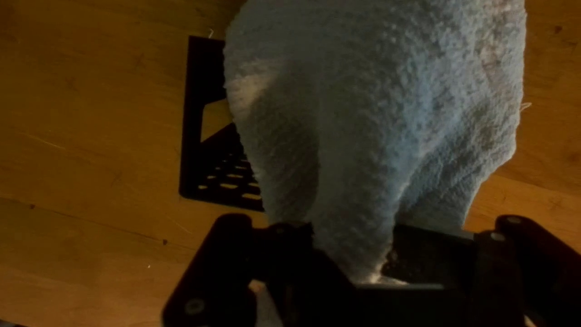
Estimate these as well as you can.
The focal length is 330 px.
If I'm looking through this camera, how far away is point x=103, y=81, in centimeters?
28.8
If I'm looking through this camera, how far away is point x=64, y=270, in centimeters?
35.2
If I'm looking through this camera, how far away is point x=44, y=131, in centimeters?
30.6
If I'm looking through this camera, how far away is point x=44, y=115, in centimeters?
30.2
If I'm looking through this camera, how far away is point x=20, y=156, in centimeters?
31.6
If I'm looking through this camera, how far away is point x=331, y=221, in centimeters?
11.6
